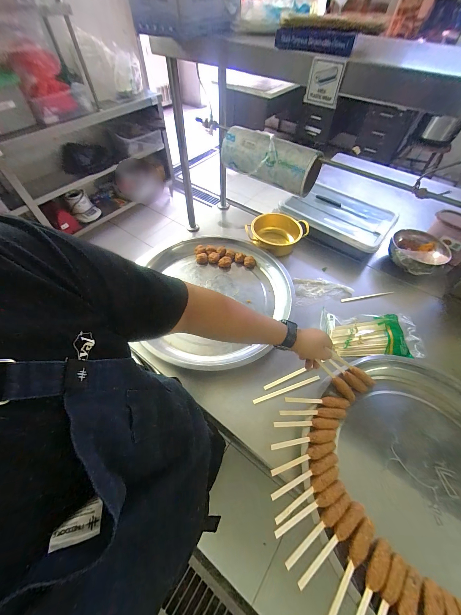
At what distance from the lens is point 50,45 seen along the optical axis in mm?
1510

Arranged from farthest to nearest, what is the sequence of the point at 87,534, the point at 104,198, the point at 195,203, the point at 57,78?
the point at 195,203 → the point at 104,198 → the point at 57,78 → the point at 87,534

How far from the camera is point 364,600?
1.148ft

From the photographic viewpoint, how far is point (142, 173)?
229.6 cm

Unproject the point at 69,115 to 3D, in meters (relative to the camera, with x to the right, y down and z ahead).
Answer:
(-1.167, -1.393, 1.657)

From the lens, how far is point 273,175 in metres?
0.499

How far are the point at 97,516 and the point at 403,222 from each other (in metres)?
1.385

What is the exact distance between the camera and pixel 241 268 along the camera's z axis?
31.23 inches

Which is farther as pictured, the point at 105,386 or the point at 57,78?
the point at 57,78

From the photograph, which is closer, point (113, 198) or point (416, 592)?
point (416, 592)

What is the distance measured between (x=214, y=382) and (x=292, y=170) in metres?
0.502

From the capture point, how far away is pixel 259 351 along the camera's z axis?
0.579 metres

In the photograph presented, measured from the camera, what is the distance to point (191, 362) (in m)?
0.553

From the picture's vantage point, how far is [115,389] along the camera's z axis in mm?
231

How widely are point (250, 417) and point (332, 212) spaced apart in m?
0.835

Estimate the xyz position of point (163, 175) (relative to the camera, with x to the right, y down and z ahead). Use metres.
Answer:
(-0.737, -1.456, 2.512)

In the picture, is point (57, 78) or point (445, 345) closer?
point (445, 345)

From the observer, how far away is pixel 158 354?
1.788ft

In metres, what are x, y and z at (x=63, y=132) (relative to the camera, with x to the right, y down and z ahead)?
(-1.281, -1.342, 1.748)

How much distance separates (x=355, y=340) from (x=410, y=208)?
2.689 ft

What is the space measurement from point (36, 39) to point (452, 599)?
8.909 ft

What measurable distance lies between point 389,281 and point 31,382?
0.951m

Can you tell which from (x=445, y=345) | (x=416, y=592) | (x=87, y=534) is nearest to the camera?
(x=87, y=534)
